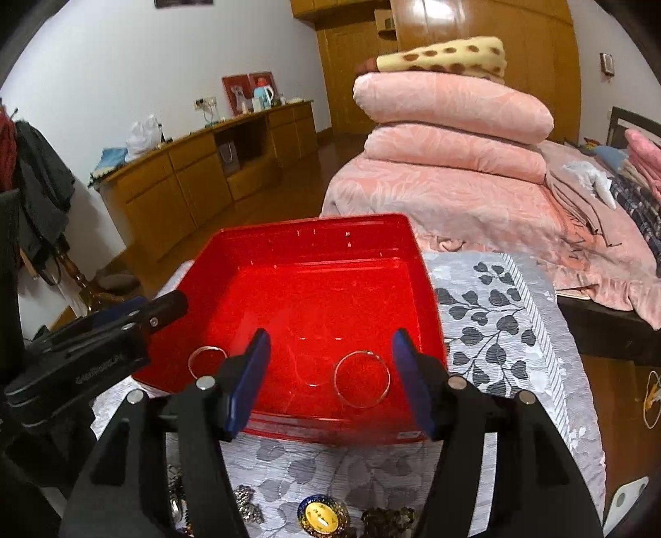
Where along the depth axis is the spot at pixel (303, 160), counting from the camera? Roughly 96.7 in.
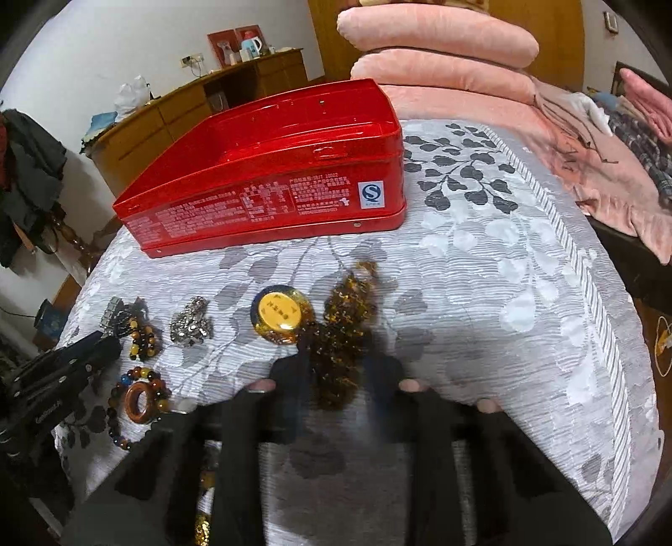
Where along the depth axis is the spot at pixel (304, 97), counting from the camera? Roughly 11.0 in.
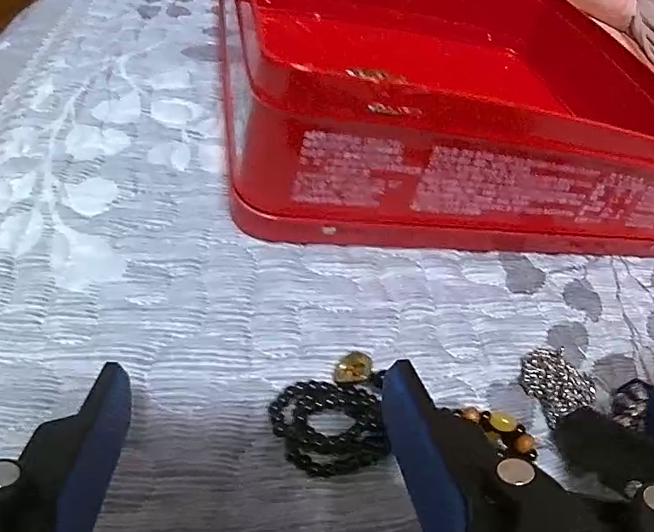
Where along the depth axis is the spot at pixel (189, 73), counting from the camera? Roughly 9.9 in.
